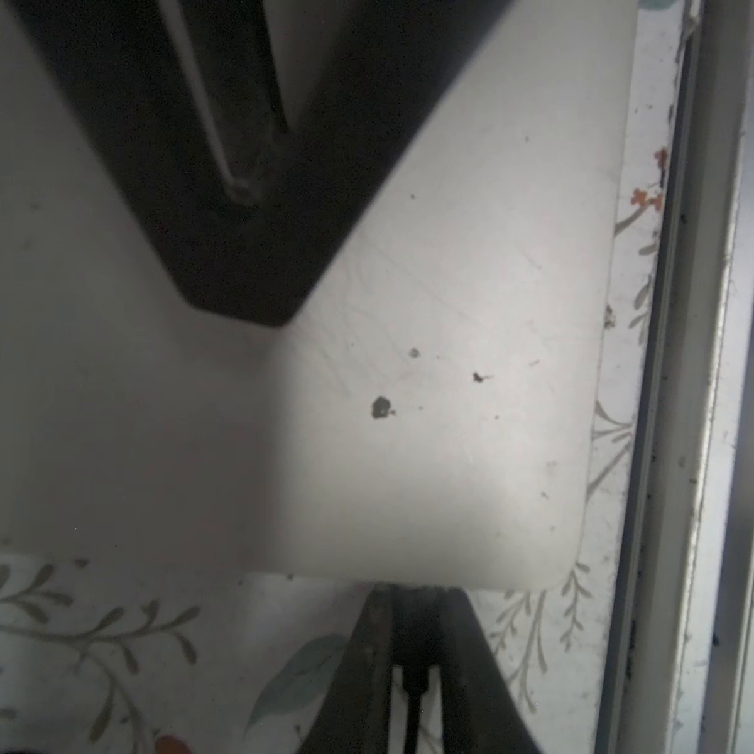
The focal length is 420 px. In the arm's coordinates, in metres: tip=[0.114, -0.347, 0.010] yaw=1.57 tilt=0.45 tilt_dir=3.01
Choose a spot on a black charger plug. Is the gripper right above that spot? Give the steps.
Black charger plug: at (413, 679)
Spot straight below the gripper: (430, 612)
Offset right in the picture ~ -0.004 m
Offset up in the picture ~ 0.006 m (measured in the arm's xy plane; from this camera angle, the point appears below the landing spot)
Picture right, in the arm's axes = (cos(yaw), sin(yaw)) = (cos(1.57), sin(1.57)) = (0.001, 1.000)
Picture up, in the arm's axes = (-sin(yaw), cos(yaw)) = (-1.000, 0.001)
Move = offset right * picture right + offset up * picture up = -0.004 * (0.001, 1.000) + 0.006 * (-1.000, 0.001) = (-0.006, -0.004) m
New position = tip + move = (0.114, -0.347) + (-0.006, -0.004) = (0.108, -0.351) m
Distance to move = sqrt((-0.006)**2 + (-0.004)**2) = 0.007 m
Lined up (within 0.02 m)? 0.007 < 0.02, so yes
